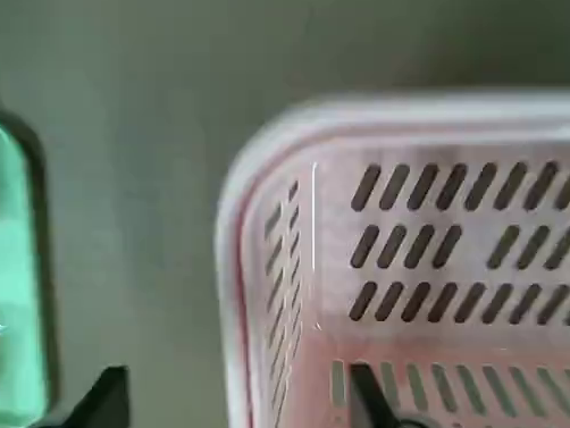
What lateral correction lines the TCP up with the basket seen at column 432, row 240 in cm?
11.9 cm right, approximately.
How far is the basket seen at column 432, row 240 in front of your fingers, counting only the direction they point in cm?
That'd be 14.2 cm.
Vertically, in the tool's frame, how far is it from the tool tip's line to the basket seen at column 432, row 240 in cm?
Should be 2.4 cm up.
